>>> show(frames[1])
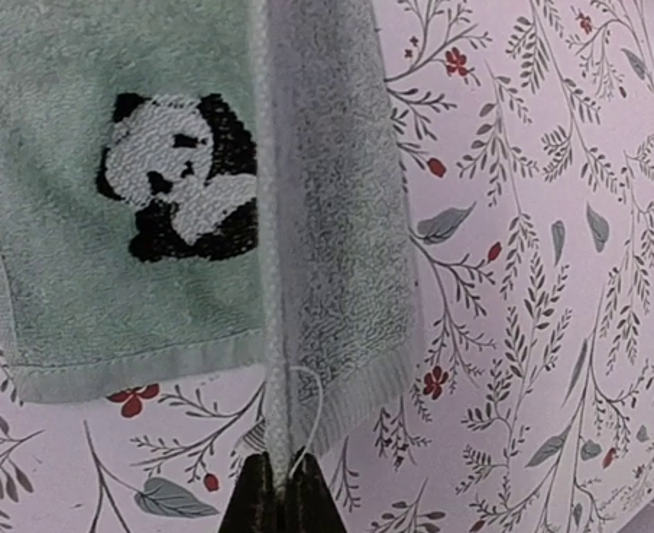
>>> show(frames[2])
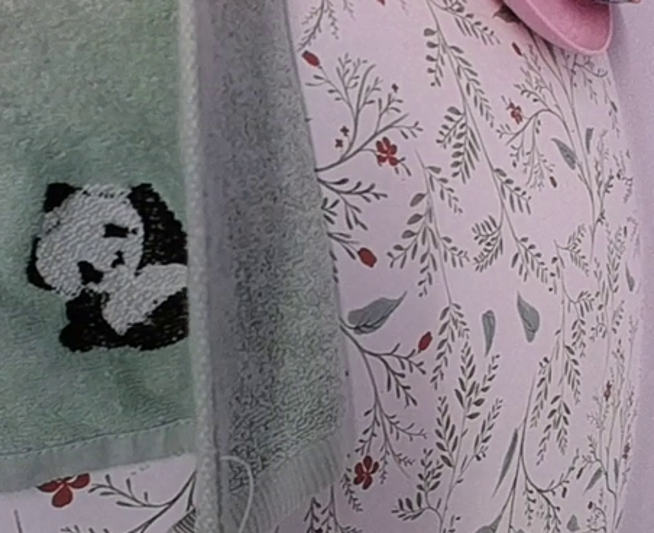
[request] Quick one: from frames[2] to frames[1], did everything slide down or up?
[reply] up
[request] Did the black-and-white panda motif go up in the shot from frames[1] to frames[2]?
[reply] no
